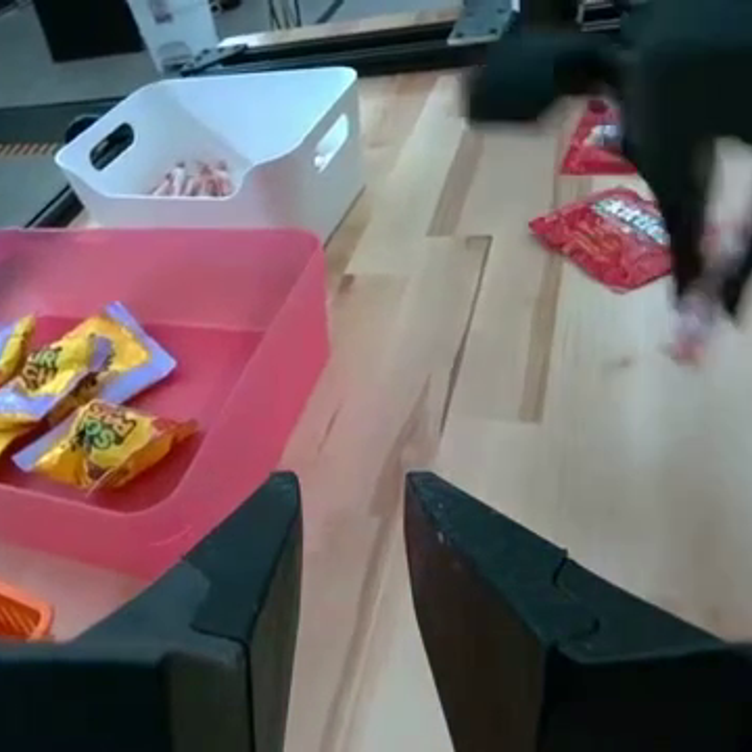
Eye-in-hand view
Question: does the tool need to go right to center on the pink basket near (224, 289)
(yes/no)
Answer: No.

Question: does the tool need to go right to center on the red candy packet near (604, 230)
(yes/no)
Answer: Yes.

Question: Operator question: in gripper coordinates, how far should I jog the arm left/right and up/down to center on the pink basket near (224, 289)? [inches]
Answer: Move 2.0 in left and 1.2 in down.

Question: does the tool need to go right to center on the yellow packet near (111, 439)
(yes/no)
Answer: No.

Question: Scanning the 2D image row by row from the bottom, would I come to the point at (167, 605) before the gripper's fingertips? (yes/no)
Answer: Yes.

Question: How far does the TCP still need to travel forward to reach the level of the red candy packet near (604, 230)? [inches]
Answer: About 12.0 in along the axis.

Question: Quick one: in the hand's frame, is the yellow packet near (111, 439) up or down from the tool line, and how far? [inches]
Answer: Go 3.2 in down.

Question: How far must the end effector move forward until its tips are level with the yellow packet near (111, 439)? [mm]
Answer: Looks like 200 mm.

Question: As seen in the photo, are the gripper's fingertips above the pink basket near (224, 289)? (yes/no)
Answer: No.

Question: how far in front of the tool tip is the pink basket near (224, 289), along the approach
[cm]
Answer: Roughly 29.8 cm ahead of the tips.

